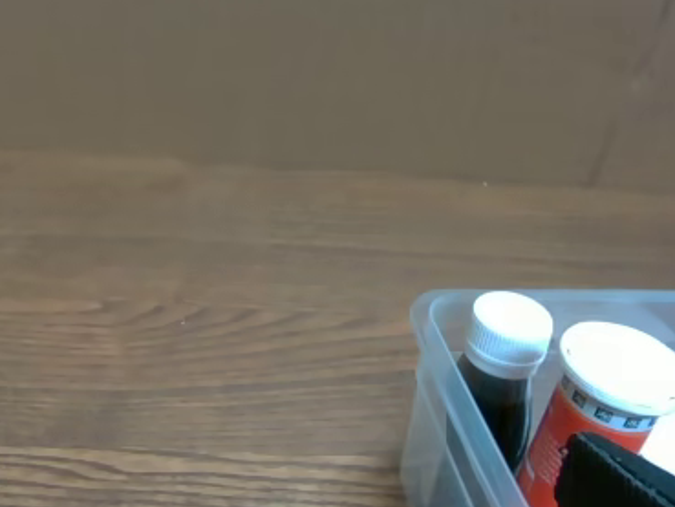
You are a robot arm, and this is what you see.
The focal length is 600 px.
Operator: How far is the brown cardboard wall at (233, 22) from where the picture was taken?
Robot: Close to 529 millimeters.
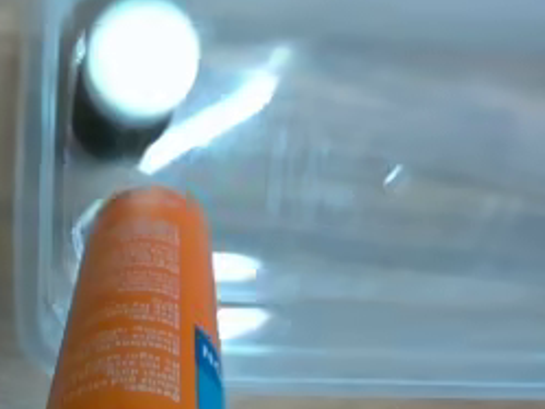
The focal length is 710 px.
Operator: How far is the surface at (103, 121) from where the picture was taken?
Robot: Close to 195 millimeters.
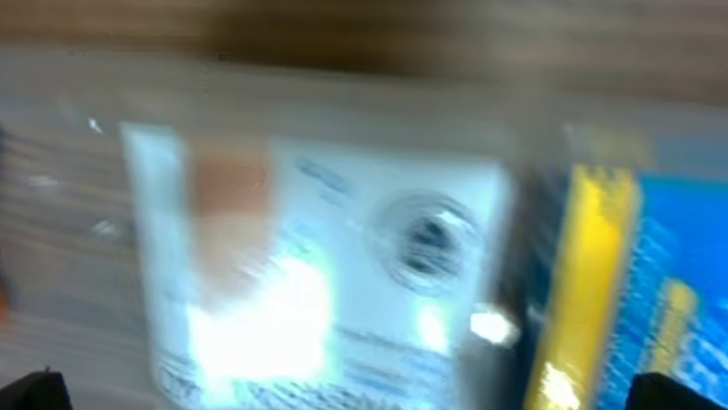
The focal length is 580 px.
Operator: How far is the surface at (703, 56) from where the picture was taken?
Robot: Close to 145 millimeters.
